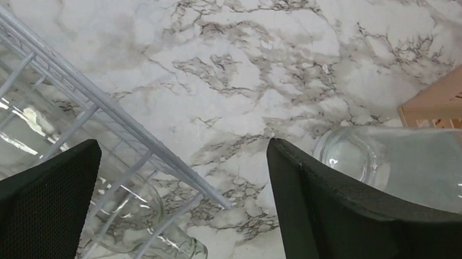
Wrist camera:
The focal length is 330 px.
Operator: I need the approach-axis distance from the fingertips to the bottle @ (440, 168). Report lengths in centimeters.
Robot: 4.7 cm
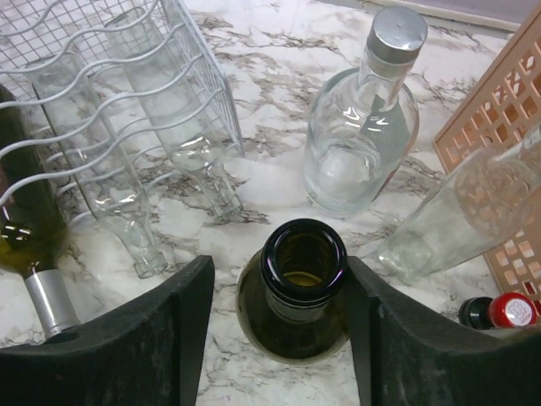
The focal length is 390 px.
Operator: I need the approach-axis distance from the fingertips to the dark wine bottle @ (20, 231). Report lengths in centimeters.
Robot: 13.1 cm
